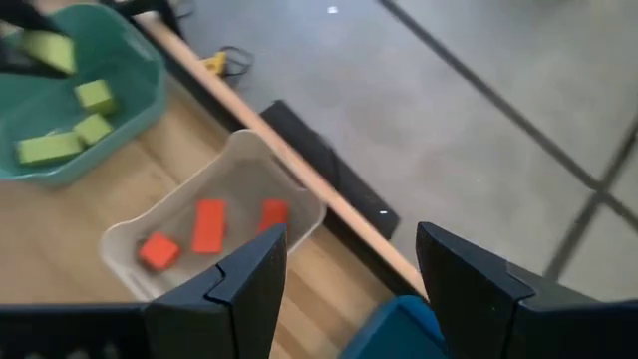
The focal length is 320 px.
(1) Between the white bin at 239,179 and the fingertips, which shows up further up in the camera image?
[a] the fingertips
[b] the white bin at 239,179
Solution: b
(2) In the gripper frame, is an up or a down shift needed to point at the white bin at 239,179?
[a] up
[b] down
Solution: b
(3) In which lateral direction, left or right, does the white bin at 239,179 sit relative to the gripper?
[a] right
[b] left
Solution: b
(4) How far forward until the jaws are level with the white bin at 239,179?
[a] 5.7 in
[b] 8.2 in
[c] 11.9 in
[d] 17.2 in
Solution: c
